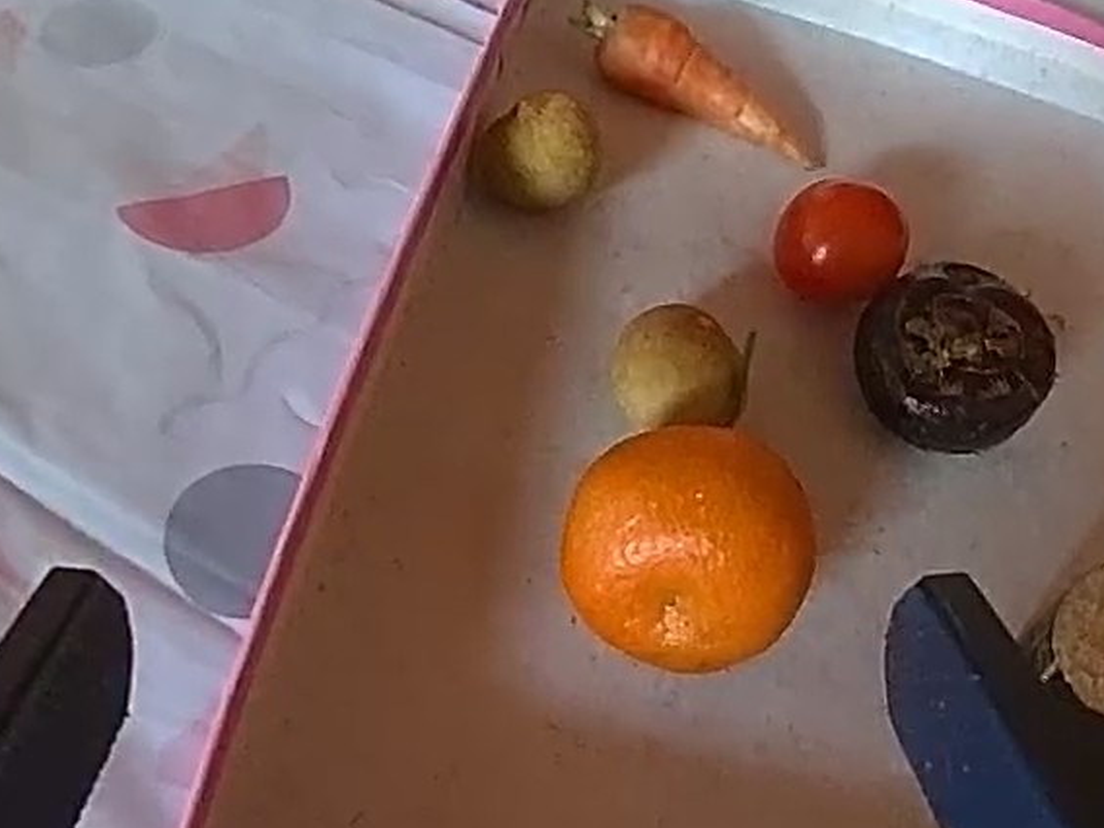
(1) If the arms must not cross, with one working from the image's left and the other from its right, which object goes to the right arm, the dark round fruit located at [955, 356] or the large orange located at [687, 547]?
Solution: The dark round fruit
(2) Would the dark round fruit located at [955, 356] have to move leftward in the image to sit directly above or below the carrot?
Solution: Yes
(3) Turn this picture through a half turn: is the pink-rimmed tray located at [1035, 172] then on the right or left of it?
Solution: Left
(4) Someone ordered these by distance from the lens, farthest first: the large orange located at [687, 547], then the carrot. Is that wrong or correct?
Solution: Wrong
